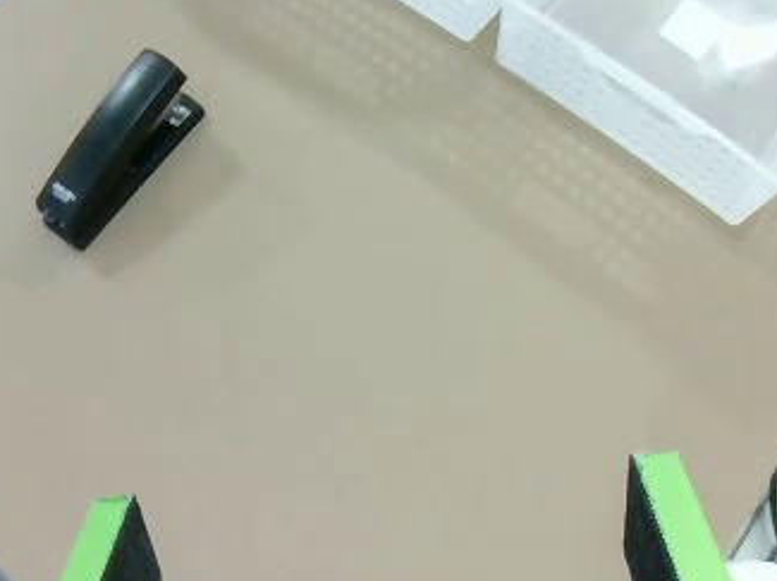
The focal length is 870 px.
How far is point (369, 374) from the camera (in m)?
0.48
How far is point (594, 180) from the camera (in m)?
0.52
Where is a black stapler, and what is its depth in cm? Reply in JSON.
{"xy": [144, 113], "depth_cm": 48.5}
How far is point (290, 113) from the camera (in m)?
0.55
